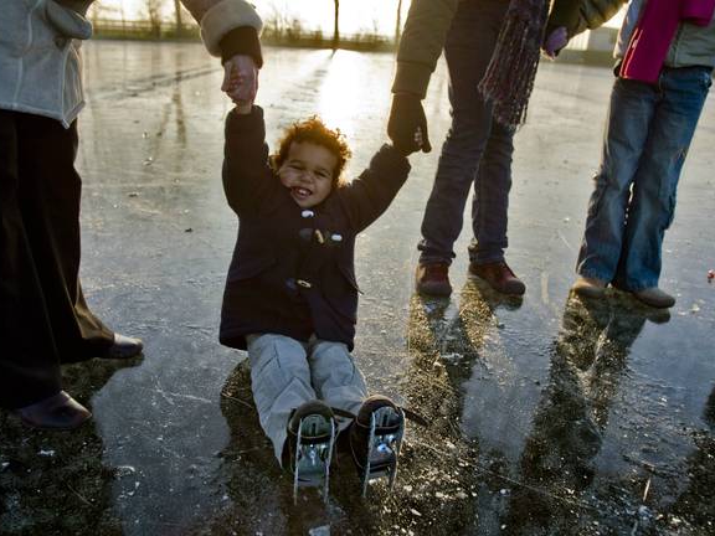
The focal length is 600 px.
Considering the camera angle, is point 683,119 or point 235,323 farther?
point 683,119

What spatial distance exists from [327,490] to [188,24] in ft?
111

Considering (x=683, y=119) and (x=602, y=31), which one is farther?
(x=602, y=31)

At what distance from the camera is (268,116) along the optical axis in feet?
23.8

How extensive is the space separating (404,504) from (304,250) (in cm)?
85

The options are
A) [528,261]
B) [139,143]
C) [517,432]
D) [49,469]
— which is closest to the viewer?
[49,469]

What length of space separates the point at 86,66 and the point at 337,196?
12.0 metres

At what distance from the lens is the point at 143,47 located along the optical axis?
832 inches

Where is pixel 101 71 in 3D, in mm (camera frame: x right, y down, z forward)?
(-5082, -3899, 11634)

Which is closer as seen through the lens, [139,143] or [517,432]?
[517,432]

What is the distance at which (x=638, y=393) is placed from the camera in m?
2.21

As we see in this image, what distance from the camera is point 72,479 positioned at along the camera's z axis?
150 centimetres

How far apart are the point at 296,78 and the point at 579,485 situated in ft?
39.6

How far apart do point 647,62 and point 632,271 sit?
98cm

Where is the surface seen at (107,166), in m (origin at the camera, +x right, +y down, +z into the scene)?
(-1.96, -0.79, 4.60)

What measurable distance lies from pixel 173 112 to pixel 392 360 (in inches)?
245

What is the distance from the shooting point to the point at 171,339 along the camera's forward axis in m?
2.23

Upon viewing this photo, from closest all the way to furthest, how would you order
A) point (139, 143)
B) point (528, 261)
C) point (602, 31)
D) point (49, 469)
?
1. point (49, 469)
2. point (528, 261)
3. point (139, 143)
4. point (602, 31)

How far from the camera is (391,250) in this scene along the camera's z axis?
133 inches

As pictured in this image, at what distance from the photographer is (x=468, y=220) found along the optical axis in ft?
12.9

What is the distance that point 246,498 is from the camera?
1.50m

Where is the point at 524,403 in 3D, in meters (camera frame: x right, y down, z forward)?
(0.56, 0.46, 2.06)

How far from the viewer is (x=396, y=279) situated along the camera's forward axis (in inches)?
118
